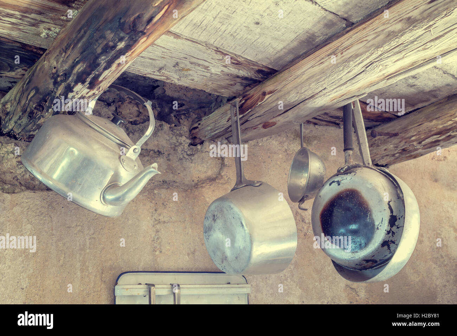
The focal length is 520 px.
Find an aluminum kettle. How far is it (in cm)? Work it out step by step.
Pixel: (91, 159)
Opposite edges: (29, 145), (158, 172)
Size in the image = √((158 - 29)² + (172 - 145)²) = 132 px
Actual size ≈ 25.6 cm
Distance from the camera = focal length · actual size / size in the image = 520 · 25.6 / 132 = 100.8 cm
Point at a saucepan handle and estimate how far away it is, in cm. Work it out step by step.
Pixel: (238, 145)
Opposite edges: (231, 103), (243, 186)
Size in the image = √((243 - 231)² + (186 - 103)²) = 84 px
Actual size ≈ 19.3 cm
Distance from the camera = focal length · actual size / size in the image = 520 · 19.3 / 84 = 119.5 cm
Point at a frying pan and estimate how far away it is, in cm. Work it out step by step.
Pixel: (365, 214)
Opposite edges: (348, 105), (375, 280)
Size in the image = √((375 - 348)² + (280 - 105)²) = 177 px
Actual size ≈ 40.0 cm
Distance from the camera = focal length · actual size / size in the image = 520 · 40.0 / 177 = 117.5 cm
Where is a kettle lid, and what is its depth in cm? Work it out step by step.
Pixel: (107, 129)
Opposite edges: (79, 112), (133, 145)
Size in the image = √((133 - 79)² + (145 - 112)²) = 63 px
Actual size ≈ 12.8 cm
Distance from the camera = focal length · actual size / size in the image = 520 · 12.8 / 63 = 105.7 cm
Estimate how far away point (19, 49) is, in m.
1.099
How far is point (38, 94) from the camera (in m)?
1.040
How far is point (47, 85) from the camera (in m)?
1.017
